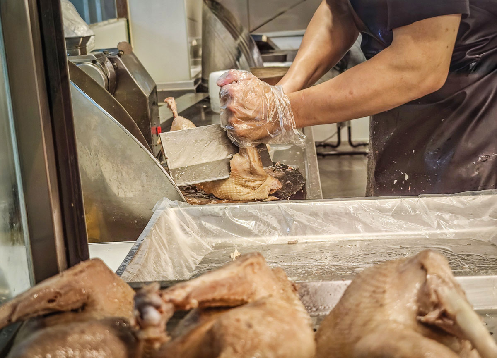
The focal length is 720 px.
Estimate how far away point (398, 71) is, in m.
0.938
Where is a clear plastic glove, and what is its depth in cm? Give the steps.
Location: (256, 111)
Edge pixels: (218, 79), (301, 144)
Size in the image = √((301 − 218)² + (144 − 79)²) = 105 px
True size ≈ 15.2 cm
Distance = focal length × true size ÷ size in the image = 720 × 15.2 ÷ 105 = 104.2 cm
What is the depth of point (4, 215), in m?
0.621
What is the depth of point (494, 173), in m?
1.047
